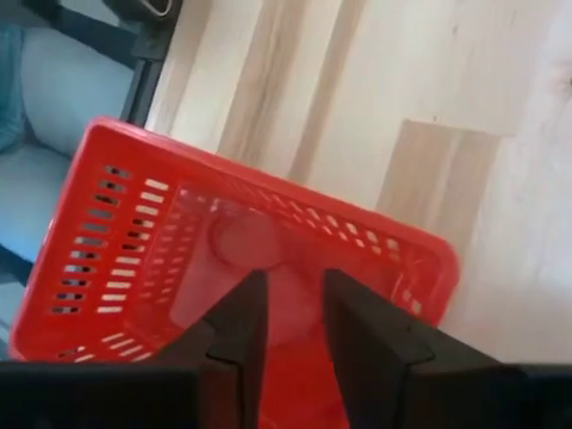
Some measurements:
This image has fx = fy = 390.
To center the gripper on the bin located at 114,238, go left or right?
=> Left!
How far to go forward till I'm level with the bin located at 114,238?
=> About 7.2 cm, forward only.
